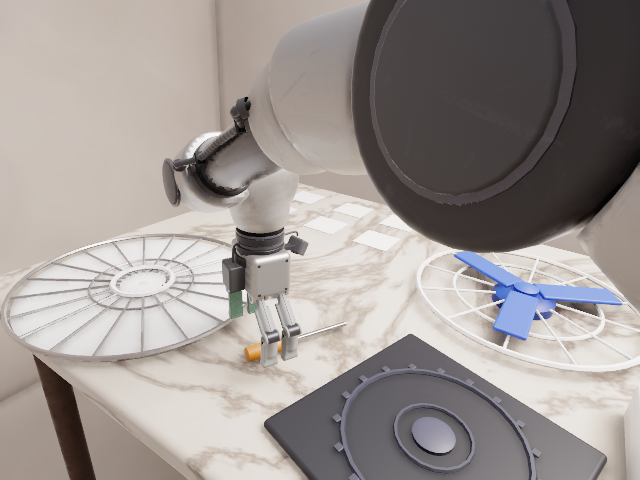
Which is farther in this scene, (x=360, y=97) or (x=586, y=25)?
(x=360, y=97)

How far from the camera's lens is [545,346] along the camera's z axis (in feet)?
2.21

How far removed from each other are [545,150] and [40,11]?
1578 millimetres

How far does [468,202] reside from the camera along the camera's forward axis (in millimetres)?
126

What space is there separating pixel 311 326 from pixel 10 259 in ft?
3.92

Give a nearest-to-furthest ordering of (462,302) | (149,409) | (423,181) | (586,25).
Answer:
(586,25)
(423,181)
(149,409)
(462,302)

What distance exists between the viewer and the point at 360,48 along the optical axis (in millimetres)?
153

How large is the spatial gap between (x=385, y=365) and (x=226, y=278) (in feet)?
0.85

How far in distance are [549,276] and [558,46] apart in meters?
0.89

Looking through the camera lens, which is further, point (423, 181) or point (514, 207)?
point (423, 181)

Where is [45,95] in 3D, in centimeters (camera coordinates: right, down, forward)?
(-86.9, -45.7, 129.6)

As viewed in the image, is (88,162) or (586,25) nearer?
(586,25)

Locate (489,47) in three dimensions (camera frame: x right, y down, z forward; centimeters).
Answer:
(4.5, -5.1, 10.9)

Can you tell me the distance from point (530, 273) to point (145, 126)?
1.45 metres

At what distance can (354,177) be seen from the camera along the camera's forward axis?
5.349 feet

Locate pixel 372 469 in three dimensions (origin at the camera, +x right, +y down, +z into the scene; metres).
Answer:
(0.057, 0.248, 0.442)

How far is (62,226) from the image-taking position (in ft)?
4.76

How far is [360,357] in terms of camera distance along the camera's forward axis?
624 mm

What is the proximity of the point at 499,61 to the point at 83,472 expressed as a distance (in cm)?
118.6

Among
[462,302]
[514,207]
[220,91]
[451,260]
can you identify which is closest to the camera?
[514,207]

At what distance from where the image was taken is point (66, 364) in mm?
580

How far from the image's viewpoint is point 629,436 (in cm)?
49.5

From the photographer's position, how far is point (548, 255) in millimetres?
1001
